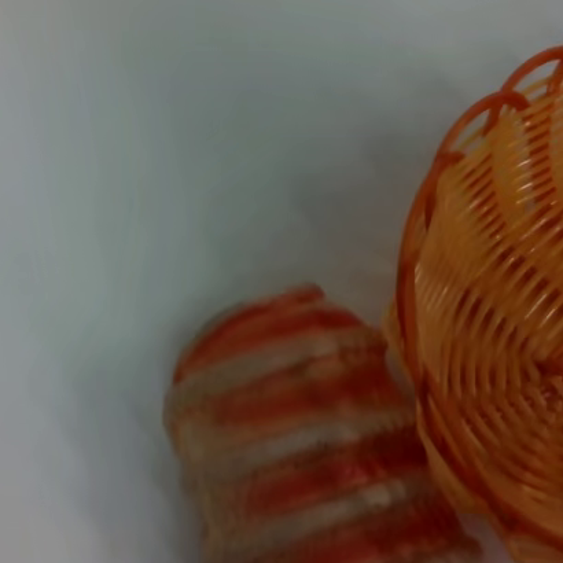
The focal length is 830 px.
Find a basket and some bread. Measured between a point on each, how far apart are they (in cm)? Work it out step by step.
Basket: pixel (525, 328), depth ≈ 21.8 cm
Bread: pixel (305, 449), depth ≈ 18.4 cm
Offset in the image plane ≈ 6.6 cm
Depth offset = 21.8 - 18.4 = 3.4 cm
Straight-line distance = sqrt(offset in the image plane^2 + depth offset^2) = sqrt(6.6^2 + 3.4^2) = 7.4 cm
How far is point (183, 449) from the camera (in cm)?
19.8
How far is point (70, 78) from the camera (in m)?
0.252
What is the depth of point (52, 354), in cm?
21.8
